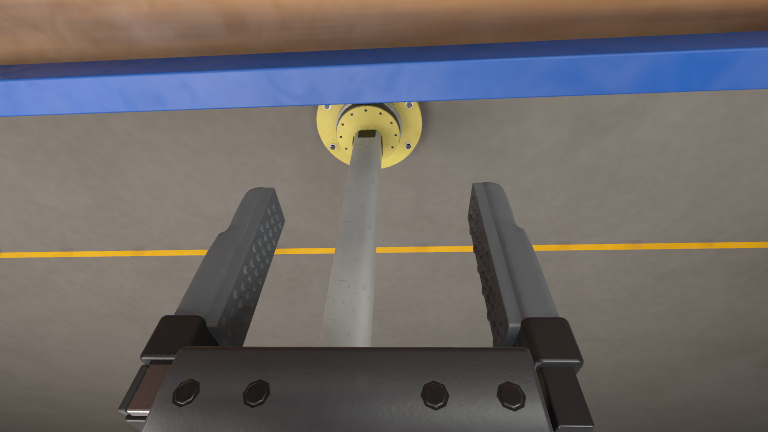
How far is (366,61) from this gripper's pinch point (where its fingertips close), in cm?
16.5

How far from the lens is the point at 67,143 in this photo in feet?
4.427

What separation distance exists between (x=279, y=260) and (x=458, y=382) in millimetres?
1814

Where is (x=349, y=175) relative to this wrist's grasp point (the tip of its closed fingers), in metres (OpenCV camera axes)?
(-0.091, -0.107, 0.852)

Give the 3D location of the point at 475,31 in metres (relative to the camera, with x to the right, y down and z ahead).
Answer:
(0.069, -0.139, 0.268)

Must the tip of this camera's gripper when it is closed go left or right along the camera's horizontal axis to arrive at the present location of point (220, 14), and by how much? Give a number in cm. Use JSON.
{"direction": "left", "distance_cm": 11.8}

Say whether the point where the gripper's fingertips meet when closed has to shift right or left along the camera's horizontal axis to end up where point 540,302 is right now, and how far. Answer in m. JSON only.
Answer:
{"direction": "right", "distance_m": 0.041}

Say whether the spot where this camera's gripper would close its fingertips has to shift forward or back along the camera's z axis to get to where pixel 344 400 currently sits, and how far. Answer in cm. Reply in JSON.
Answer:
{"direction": "back", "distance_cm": 6.9}

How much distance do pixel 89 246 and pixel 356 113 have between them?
1.577 m

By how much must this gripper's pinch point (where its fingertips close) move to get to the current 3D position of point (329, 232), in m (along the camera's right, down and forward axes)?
(-0.247, 0.081, 1.508)

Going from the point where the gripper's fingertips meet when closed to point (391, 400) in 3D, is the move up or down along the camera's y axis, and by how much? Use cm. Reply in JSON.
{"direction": "down", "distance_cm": 3.7}

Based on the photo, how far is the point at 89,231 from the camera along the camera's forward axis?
66.10 inches

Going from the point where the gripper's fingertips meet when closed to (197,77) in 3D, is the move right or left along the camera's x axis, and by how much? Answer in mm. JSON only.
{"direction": "left", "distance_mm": 134}

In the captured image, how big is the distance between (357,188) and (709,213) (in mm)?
1547

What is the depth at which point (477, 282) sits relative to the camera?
6.109ft

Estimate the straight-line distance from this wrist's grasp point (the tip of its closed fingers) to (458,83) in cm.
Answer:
16.9

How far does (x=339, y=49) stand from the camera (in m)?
0.279

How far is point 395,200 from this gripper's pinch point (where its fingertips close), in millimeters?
1368

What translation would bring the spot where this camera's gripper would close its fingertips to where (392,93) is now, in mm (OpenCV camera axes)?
(10, -87, 136)

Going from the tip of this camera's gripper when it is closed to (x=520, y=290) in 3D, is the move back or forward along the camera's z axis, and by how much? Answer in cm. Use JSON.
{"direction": "back", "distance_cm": 4.2}
